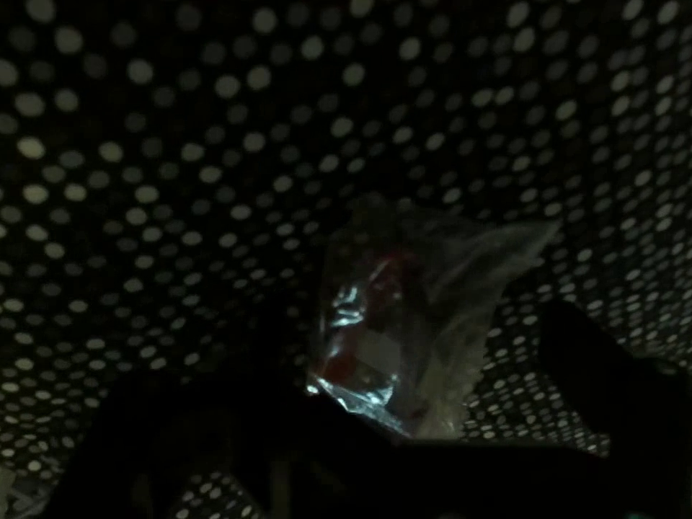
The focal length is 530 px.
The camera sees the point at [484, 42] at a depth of 11cm.
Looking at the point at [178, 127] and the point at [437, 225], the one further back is the point at [437, 225].
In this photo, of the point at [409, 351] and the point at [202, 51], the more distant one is the point at [409, 351].
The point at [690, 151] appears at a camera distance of 15cm.
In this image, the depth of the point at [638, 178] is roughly 15cm.
